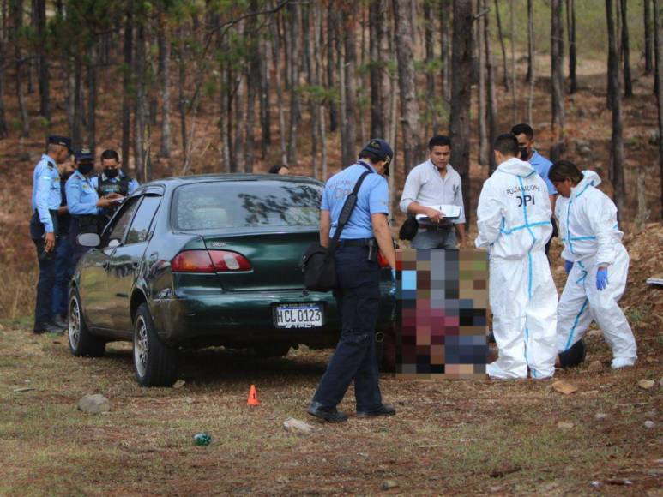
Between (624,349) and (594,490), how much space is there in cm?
449

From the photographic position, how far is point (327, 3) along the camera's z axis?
24156 millimetres

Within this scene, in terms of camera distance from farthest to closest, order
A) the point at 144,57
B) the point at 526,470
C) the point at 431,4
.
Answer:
the point at 431,4 → the point at 144,57 → the point at 526,470

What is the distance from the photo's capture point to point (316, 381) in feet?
30.1

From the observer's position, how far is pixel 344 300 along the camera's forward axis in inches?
283

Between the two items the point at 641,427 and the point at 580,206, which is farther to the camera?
the point at 580,206

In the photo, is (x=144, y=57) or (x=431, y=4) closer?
(x=144, y=57)

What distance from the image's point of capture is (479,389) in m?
8.49

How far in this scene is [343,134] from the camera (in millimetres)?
37938

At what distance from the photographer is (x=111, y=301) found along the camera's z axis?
992 centimetres

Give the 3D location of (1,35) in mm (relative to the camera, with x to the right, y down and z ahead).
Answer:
(-18407, -11881, 62438)

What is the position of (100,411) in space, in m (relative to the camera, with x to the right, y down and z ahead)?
(-1.59, 1.13, 7.73)

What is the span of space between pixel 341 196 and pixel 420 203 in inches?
119

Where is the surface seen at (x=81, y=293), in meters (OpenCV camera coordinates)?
(-2.46, 0.44, 11.00)

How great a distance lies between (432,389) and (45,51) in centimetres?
2771

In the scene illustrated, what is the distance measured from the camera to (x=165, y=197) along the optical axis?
9.12m

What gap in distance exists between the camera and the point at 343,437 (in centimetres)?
670

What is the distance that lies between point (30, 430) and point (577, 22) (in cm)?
6028

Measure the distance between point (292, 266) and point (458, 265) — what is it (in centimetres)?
146

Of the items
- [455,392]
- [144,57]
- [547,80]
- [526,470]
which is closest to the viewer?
[526,470]

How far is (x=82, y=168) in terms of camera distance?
42.6 ft

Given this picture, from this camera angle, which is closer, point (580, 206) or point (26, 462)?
point (26, 462)

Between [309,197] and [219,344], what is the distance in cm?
150
